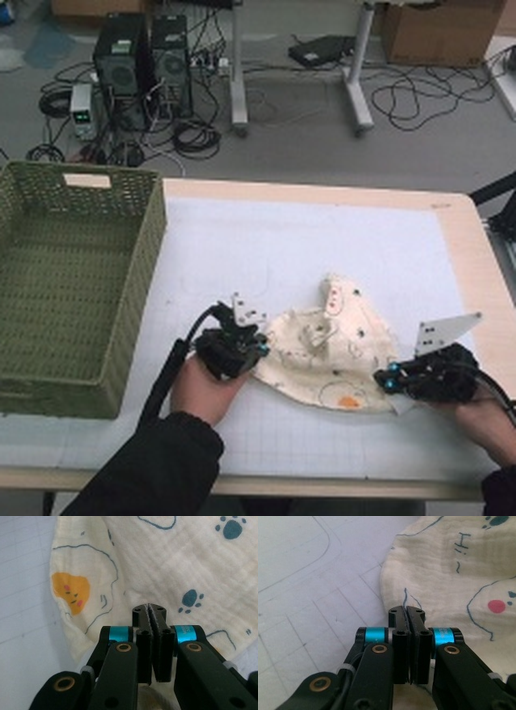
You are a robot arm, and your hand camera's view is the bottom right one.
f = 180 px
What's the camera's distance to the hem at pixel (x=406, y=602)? 108 millimeters
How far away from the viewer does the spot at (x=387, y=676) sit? 56 millimeters
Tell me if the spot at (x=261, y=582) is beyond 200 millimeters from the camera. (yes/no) no
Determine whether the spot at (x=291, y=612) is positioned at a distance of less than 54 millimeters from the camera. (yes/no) no
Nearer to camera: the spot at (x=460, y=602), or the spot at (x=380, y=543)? the spot at (x=460, y=602)
